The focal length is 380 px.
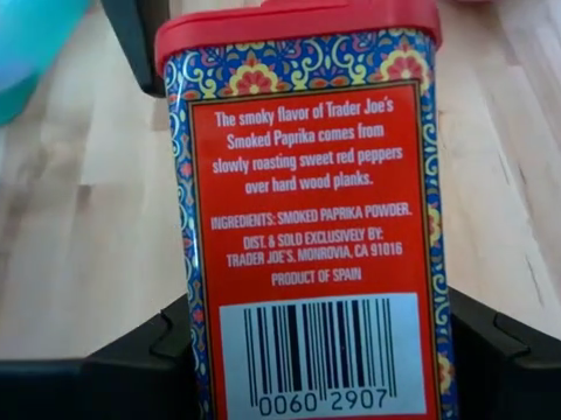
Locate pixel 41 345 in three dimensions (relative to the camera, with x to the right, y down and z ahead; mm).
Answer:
(-136, 78, 214)

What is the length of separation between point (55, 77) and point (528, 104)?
0.38 m

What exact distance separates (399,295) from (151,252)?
0.682 ft

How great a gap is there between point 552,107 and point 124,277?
351mm

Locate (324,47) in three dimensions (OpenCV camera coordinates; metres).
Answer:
(0.007, -0.025, 0.059)

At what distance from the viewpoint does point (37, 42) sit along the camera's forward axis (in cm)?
28.5

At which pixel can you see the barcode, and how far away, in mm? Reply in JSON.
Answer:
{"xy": [323, 356], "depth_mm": 59}

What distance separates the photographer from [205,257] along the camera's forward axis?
6.0 centimetres

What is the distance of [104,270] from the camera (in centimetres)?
23.4

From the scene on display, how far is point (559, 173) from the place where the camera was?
0.28 meters

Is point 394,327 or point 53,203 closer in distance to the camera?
point 394,327

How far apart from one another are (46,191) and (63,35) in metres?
0.14

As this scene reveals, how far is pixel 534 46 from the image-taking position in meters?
0.34

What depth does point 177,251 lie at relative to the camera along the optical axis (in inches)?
9.50

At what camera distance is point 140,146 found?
0.902ft

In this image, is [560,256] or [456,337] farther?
[560,256]

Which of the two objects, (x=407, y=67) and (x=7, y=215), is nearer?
(x=407, y=67)

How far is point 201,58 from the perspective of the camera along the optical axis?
0.06 m

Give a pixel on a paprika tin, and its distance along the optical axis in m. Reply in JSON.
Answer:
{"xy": [313, 198], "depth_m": 0.060}
